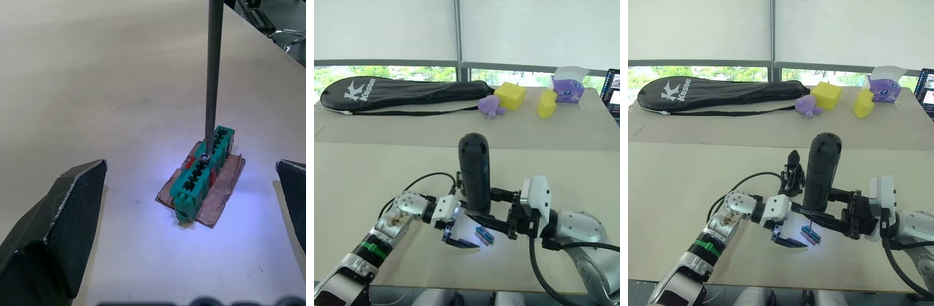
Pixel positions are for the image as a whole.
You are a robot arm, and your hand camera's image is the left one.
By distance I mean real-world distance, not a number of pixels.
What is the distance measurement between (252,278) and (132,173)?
0.068m

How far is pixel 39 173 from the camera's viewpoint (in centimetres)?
12.9

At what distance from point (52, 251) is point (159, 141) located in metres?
0.085

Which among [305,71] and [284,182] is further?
[305,71]

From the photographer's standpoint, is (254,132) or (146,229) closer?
(146,229)

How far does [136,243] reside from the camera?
98mm

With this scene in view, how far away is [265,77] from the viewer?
17.2 centimetres

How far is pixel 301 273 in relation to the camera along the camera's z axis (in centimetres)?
8.2

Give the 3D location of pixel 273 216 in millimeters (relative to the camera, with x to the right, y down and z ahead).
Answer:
(49, 26, 98)

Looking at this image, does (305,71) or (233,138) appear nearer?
(233,138)

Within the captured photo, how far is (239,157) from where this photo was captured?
0.120 metres

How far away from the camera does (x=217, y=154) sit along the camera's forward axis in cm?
10.8

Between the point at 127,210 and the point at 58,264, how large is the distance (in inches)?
1.88

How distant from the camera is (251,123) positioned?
0.452 feet

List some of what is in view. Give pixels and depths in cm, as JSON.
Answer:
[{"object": "brown card scrap", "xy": [221, 192], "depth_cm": 10.8}, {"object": "green ridged plastic block", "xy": [202, 169], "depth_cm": 10.6}]

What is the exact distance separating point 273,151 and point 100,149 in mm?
90

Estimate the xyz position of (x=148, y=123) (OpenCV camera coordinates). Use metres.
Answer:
(-0.003, -0.017, 0.148)

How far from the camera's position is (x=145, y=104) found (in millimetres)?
161
